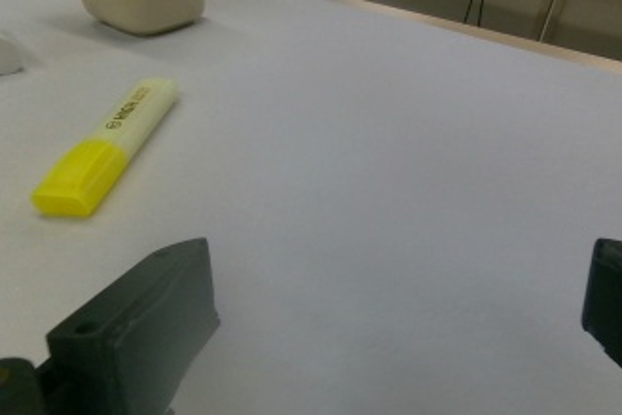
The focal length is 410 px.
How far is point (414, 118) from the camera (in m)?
0.267
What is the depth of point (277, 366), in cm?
13.8
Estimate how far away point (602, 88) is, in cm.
32.3
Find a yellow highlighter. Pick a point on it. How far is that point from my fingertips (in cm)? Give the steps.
Where the fingertips would meet: pixel (394, 250), depth: about 11.2 cm
Yellow highlighter: pixel (71, 194), depth: about 17.5 cm
Ahead = object depth - fingertip depth = 17.5 - 11.2 = 6.3 cm
Right of the fingertips: about -13.3 cm
Down from the fingertips: about -2.0 cm
Straight-line distance = sqrt(ahead^2 + right^2 + down^2) = sqrt(6.3^2 + (-13.3)^2 + (-2.0)^2) = 14.9 cm
